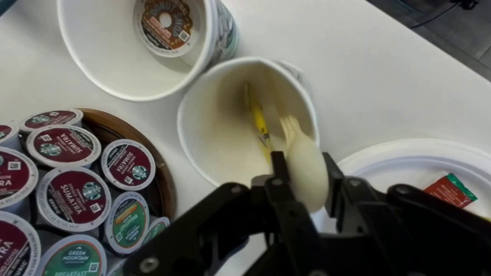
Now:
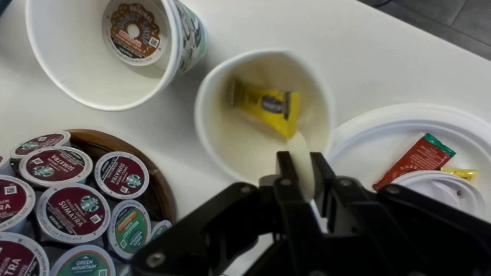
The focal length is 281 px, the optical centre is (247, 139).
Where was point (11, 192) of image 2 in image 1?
[15, 168]
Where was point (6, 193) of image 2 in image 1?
[9, 168]
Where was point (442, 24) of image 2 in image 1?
[470, 56]
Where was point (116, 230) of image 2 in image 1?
[114, 222]
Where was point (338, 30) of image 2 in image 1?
[376, 51]
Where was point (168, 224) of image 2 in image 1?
[167, 221]
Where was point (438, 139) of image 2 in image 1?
[461, 181]
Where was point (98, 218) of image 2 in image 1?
[98, 207]
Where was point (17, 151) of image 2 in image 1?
[26, 124]
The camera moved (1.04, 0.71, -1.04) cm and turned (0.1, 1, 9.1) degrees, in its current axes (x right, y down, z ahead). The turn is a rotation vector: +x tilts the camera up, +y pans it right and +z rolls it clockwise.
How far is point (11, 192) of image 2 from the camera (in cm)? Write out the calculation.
Same point in image 1: (15, 168)
Lens distortion: small
Without the rotation = (15, 168) rotated by (-0.1, -1, -9.1) degrees = (14, 206)
Shift in y = 206 - 192 = 14 px
Pixels from centre = 206 - 139 = 67 px
Depth = (focal length * move down - pixels from centre * move ahead) / shift = (281 * 0.71 - 67 * (-1.04)) / 14 = (199.51 - (-69.68)) / 14 = 269.19 / 14 = 19.2 cm
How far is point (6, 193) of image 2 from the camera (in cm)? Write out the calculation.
Same point in image 1: (9, 168)
Lens distortion: small
Without the rotation = (9, 168) rotated by (-0.1, -1, -9.1) degrees = (8, 207)
Shift in y = 207 - 193 = 14 px
Pixels from centre = 207 - 139 = 68 px
Depth = (focal length * move down - pixels from centre * move ahead) / shift = (281 * 0.71 - 68 * (-1.04)) / 14 = (199.51 - (-70.72)) / 14 = 270.23 / 14 = 19.3 cm
